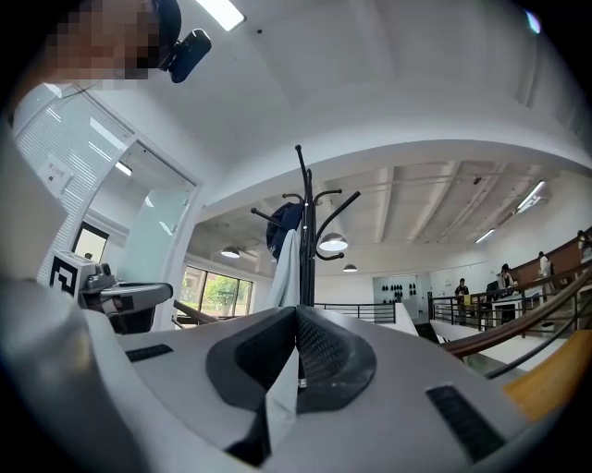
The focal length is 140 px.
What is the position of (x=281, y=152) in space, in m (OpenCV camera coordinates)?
(-0.155, -0.874, 1.322)

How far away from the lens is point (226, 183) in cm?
159.1

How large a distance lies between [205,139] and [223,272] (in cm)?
437.9

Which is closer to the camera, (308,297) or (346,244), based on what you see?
(308,297)

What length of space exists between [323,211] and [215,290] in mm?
4879

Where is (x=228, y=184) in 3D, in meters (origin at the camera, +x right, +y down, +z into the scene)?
(-0.812, -0.632, 1.527)

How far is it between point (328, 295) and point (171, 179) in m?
5.890

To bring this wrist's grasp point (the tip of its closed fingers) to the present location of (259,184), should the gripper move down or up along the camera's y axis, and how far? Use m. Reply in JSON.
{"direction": "up", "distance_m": 0.527}

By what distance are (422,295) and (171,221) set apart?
300.34 inches

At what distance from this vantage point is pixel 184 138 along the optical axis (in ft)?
4.109

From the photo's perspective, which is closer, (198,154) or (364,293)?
(198,154)

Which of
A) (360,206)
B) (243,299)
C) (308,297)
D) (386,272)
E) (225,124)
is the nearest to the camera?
(308,297)

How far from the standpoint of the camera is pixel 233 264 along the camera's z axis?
188.23 inches

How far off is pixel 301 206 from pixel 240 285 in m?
6.265

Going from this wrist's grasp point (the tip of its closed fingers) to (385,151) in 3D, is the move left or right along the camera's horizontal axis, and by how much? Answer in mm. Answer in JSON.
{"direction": "right", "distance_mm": 623}

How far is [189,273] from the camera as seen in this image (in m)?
3.998

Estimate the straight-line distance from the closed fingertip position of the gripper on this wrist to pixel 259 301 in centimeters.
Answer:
644.3

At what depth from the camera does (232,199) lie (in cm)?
138.8

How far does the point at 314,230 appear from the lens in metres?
0.460

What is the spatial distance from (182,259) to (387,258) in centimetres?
611.4

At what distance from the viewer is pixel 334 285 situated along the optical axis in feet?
18.112

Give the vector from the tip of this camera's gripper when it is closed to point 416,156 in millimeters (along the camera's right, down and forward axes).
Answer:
(885, -641, 645)

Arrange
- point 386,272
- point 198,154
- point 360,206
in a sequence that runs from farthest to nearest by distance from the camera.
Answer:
point 386,272 → point 360,206 → point 198,154

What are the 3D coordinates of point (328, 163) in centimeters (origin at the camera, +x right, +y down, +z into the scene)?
(23.9, -54.3, 95.8)

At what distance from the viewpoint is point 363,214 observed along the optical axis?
151.97 inches

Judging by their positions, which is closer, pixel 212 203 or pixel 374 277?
pixel 212 203

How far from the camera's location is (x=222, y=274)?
16.007ft
